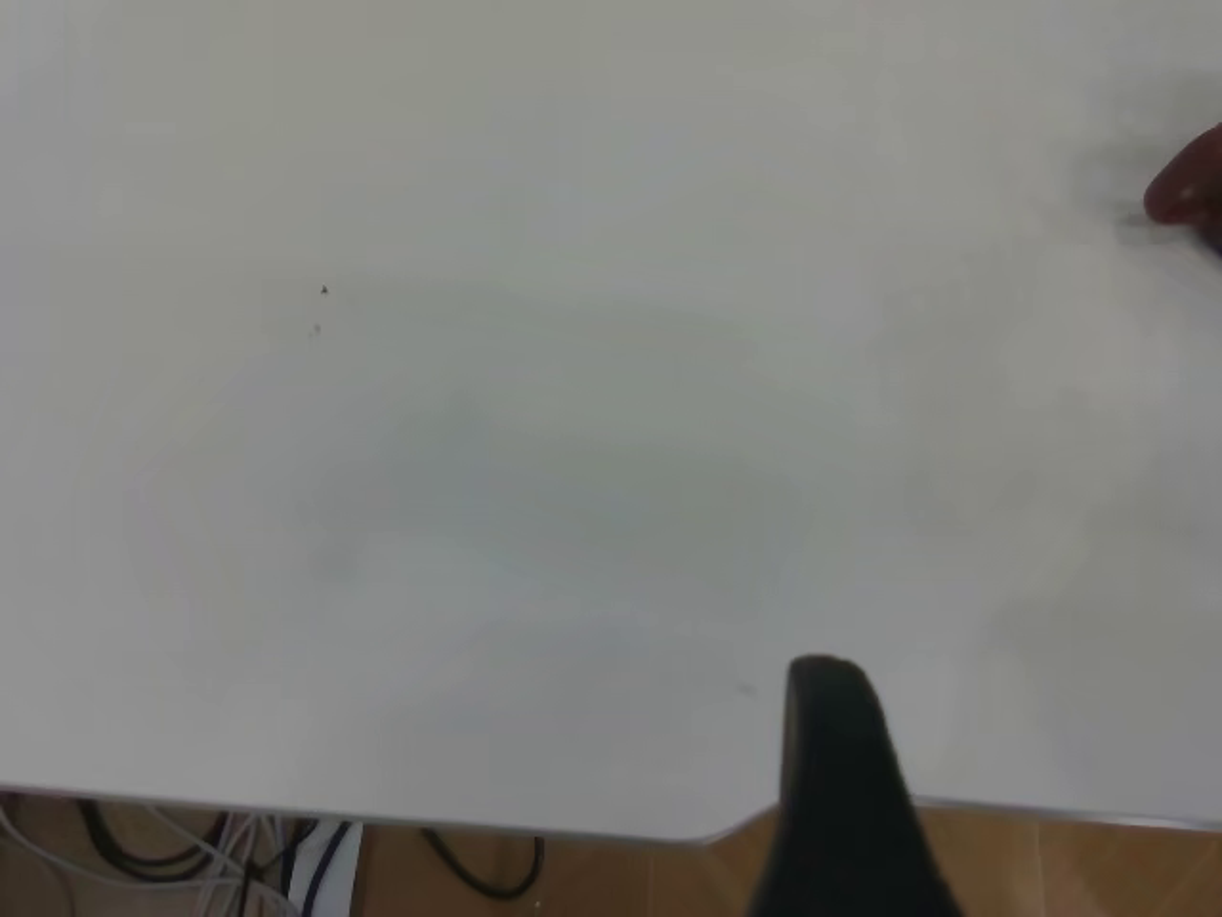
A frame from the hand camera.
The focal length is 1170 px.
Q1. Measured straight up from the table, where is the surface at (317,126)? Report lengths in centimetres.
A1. Its height is 0.0 centimetres.

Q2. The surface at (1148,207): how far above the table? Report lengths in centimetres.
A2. Its height is 1.7 centimetres.

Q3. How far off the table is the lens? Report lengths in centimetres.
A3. The camera is at 46.2 centimetres.

